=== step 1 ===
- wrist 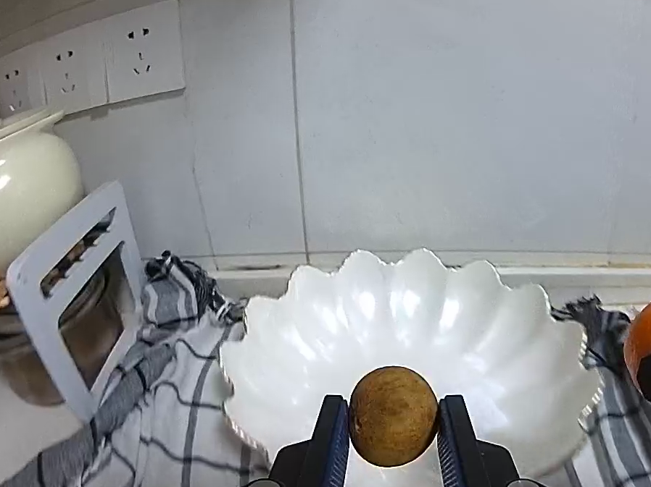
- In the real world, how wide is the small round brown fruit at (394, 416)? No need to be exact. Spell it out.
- Twenty-three millimetres.
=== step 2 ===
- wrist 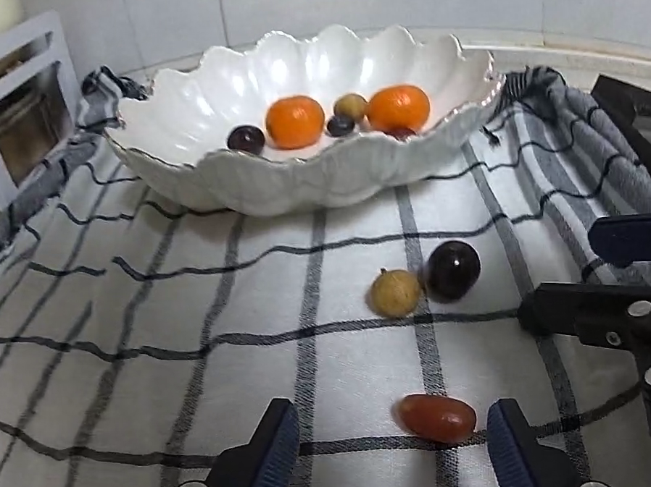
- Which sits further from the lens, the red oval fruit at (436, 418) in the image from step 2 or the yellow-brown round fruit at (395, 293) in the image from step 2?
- The yellow-brown round fruit.
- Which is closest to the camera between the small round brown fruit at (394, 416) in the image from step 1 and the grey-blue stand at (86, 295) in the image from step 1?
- The small round brown fruit.
